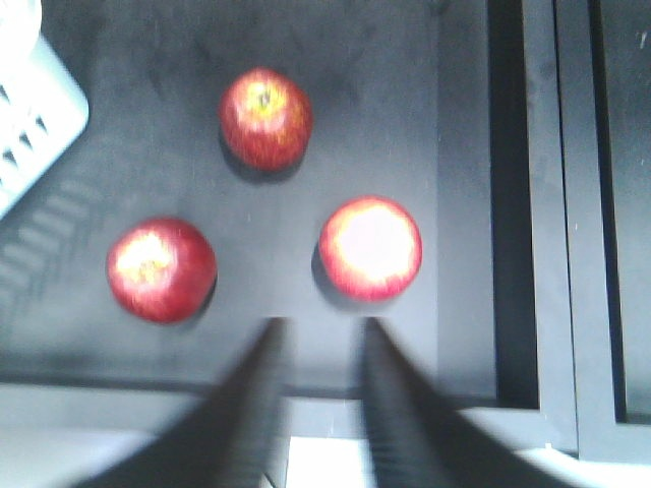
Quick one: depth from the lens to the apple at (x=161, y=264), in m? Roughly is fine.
I'd estimate 0.33 metres.
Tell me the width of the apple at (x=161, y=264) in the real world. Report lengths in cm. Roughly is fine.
Somewhere near 7 centimetres.
